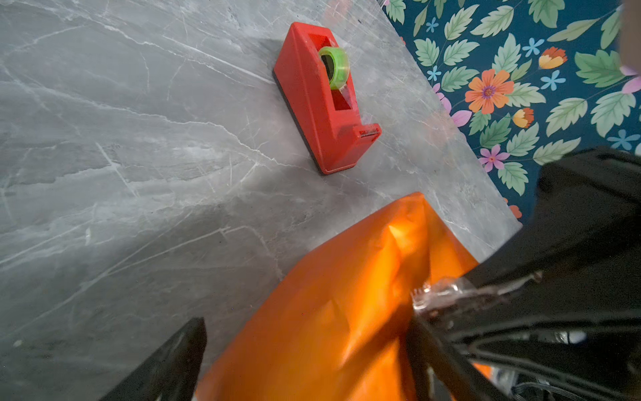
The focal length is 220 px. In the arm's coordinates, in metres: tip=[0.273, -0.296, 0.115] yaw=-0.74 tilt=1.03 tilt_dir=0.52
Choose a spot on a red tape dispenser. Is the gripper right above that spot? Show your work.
Red tape dispenser: pixel (312, 76)
Where the gripper would land: (310, 327)
Offset right in the image ≈ 0.025 m
Offset up in the image ≈ 0.225 m
Image right, in the arm's axes = (cos(yaw), sin(yaw)) = (cos(-0.74), sin(-0.74)) = (0.738, -0.674)
Image up, in the arm's axes = (-sin(yaw), cos(yaw)) = (0.674, 0.738)
Move = offset right × image right + offset up × image up = 0.025 × (0.738, -0.674) + 0.225 × (0.674, 0.738) = (0.170, 0.149) m
New position = tip + move = (0.273, -0.296) + (0.170, 0.149) = (0.443, -0.147) m
Distance to move = √(0.170² + 0.149²) = 0.226 m
Lined up (within 0.02 m)? 0.226 ≥ 0.02, so no
